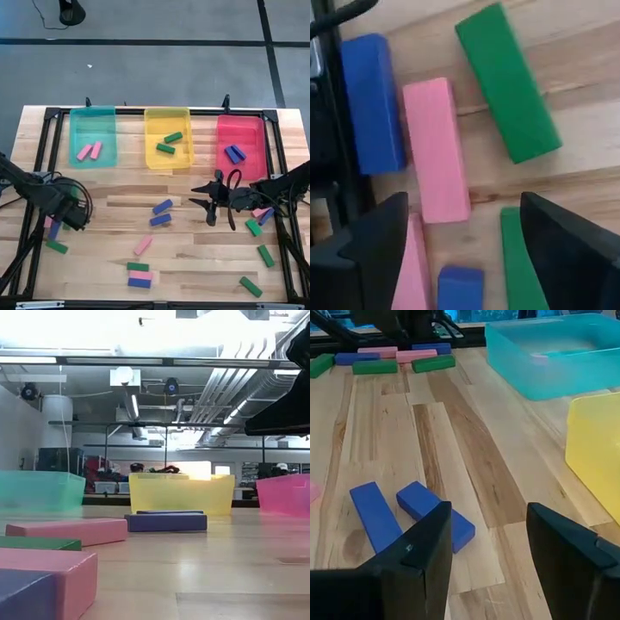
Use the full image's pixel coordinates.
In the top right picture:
I need the width of the blue block at (371, 103). Answer in m. A rough figure will do. Leave out the unit. 0.03
The blue block at (371, 103) length (m)? A rough figure will do. Leave out the unit. 0.08
